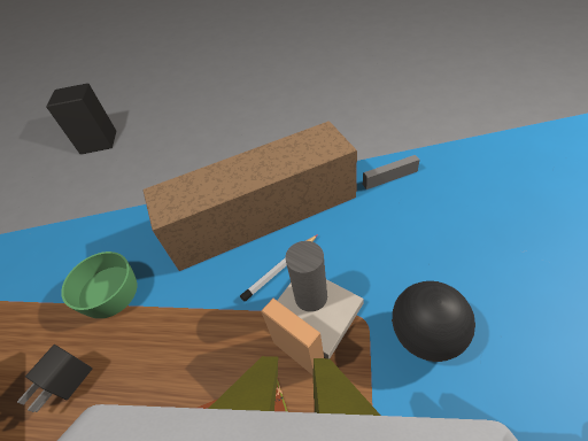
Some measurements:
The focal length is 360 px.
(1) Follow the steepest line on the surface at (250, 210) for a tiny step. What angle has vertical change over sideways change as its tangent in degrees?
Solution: 90°.
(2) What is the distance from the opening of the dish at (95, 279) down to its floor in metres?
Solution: 0.021 m.
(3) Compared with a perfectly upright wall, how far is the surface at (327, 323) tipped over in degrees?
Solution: 90°.
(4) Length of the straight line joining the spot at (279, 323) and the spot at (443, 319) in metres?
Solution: 0.115 m.
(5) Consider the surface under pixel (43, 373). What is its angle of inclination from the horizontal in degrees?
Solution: 1°.
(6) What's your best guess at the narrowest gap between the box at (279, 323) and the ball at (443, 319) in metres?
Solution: 0.058 m.
